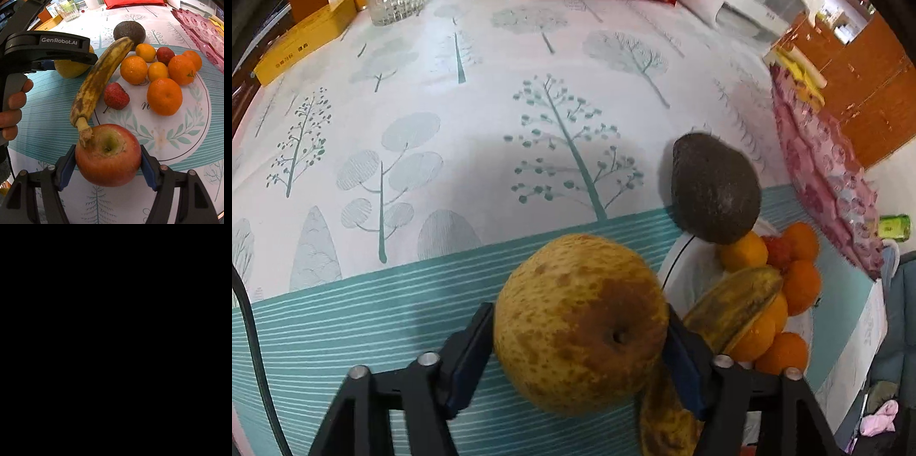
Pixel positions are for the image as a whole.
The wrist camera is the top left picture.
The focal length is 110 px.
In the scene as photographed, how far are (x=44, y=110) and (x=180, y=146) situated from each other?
0.240 metres

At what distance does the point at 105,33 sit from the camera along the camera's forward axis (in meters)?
0.210

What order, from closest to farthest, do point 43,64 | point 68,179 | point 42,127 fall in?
point 68,179, point 43,64, point 42,127

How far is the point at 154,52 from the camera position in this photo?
0.138 meters

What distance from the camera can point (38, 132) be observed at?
0.167m

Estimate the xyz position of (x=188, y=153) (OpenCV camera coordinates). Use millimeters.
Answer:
(106, 54, 107)

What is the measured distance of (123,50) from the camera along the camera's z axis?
123 mm

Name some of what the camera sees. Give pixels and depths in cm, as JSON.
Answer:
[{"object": "white plate", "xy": [184, 134], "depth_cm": 11.6}, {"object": "browned banana", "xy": [100, 77], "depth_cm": 12.3}, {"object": "red apple", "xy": [107, 154], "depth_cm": 7.9}, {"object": "dark avocado", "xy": [129, 32], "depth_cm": 12.6}, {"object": "strawberry", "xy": [115, 98], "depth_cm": 12.4}]

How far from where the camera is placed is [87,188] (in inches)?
4.74

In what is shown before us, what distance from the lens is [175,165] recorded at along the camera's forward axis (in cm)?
10.7

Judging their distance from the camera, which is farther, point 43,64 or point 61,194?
point 43,64

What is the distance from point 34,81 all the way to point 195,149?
367mm

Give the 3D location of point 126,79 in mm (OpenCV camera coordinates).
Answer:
(20, -43, 135)

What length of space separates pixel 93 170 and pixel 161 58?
0.548 feet

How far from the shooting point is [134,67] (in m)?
0.121

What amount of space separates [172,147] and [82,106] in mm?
123

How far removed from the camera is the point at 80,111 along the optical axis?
0.362 feet

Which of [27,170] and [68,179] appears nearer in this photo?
[68,179]
